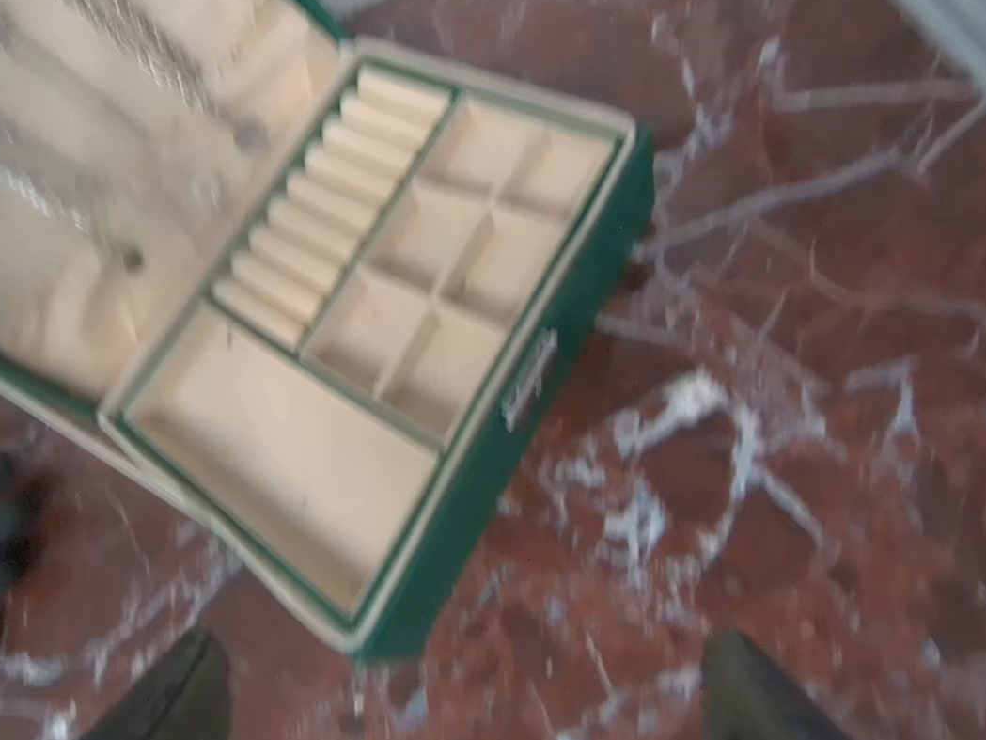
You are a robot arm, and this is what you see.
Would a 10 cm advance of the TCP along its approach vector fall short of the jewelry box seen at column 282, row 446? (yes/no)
yes

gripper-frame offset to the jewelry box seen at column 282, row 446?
left: 8.3 cm / down: 9.8 cm / forward: 16.5 cm

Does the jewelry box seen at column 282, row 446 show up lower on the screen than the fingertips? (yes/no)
no

